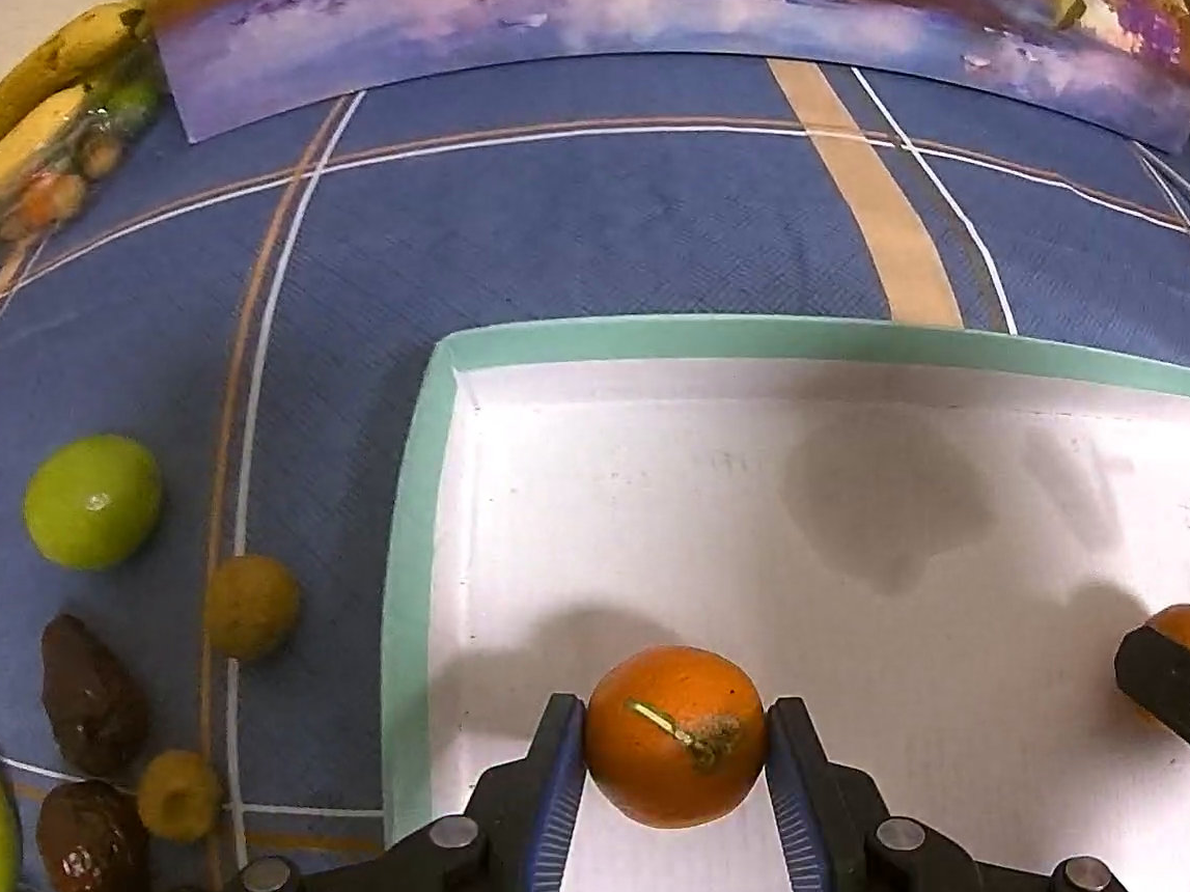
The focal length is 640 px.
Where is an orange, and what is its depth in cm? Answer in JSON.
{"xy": [677, 729], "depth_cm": 10.5}
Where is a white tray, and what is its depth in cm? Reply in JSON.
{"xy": [925, 532], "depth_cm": 15.7}
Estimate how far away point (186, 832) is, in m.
0.110
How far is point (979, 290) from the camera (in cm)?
18.0
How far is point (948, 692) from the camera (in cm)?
14.4
